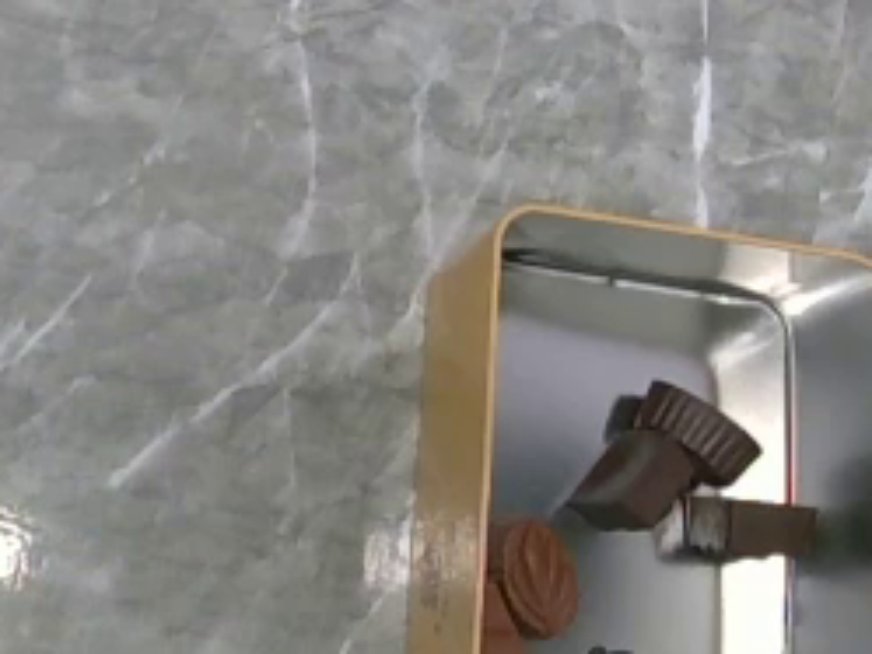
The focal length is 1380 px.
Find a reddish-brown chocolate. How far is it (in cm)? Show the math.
Pixel: (534, 568)
Opposite edges: (505, 524), (565, 627)
Size in pixels = √((565 − 505)² + (627 − 524)²) = 119 px
Real size ≈ 3.3 cm
Distance from the camera = focal length × real size / size in pixels = 1380 × 3.3 / 119 = 38.3 cm
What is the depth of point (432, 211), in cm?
39.9
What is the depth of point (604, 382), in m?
0.403
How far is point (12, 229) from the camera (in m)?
0.374
